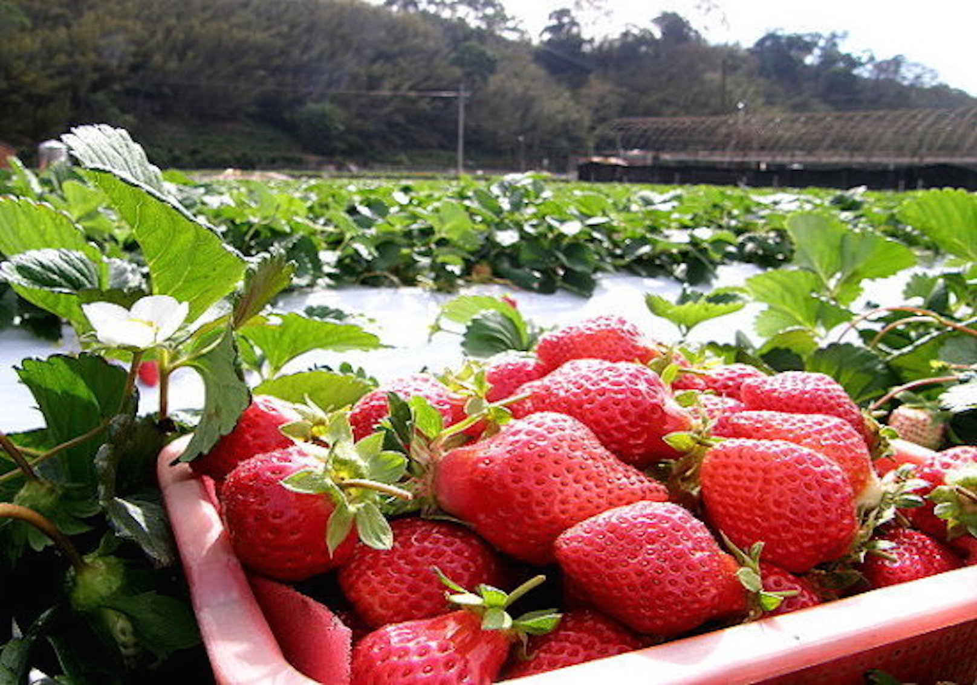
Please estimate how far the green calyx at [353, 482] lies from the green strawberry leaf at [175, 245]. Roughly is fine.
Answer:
3 inches.
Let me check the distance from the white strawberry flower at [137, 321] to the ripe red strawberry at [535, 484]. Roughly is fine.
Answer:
4 inches.
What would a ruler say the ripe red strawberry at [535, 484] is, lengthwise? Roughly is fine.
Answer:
2 inches.
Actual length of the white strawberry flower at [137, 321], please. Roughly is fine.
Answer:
1 inch.
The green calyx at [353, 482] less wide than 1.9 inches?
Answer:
Yep.
